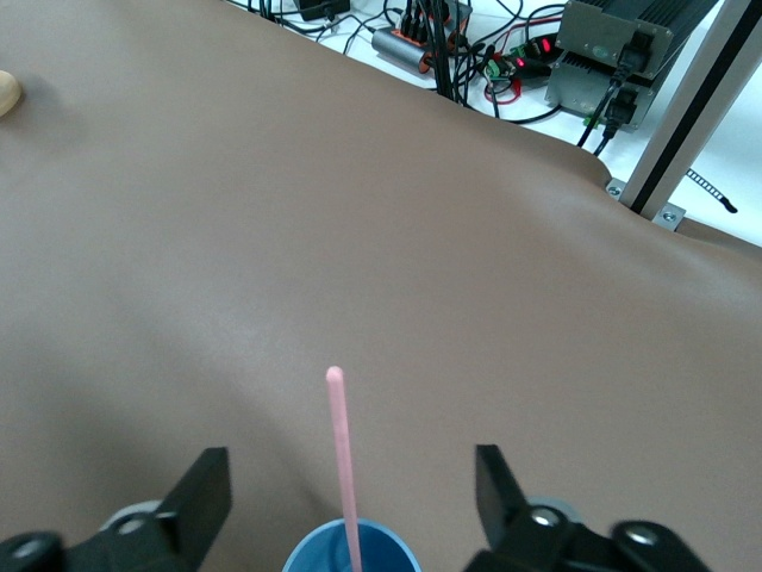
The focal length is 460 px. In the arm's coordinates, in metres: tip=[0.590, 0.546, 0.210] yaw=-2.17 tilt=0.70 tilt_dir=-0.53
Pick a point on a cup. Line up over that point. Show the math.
Cup: pixel (324, 548)
Going straight down, the gripper lands at: (387, 523)
Gap right in the image: about -0.031 m
Gap up in the image: about -0.021 m
Image right, in the arm's axes = (cos(yaw), sin(yaw)) = (cos(-2.17), sin(-2.17)) = (-0.564, -0.826)
Image up, in the arm's axes = (-sin(yaw), cos(yaw)) = (0.826, -0.564)
Move = gap right * image right + gap up * image up = -0.031 * (-0.564, -0.826) + (-0.021) * (0.826, -0.564) = (0.000, 0.037) m
New position = tip + move = (0.590, 0.546) + (0.000, 0.037) = (0.590, 0.583) m
Distance to move = sqrt(0.000^2 + 0.037^2) = 0.037 m
Lined up before moving (within 0.02 m)? 0.037 >= 0.02, so no
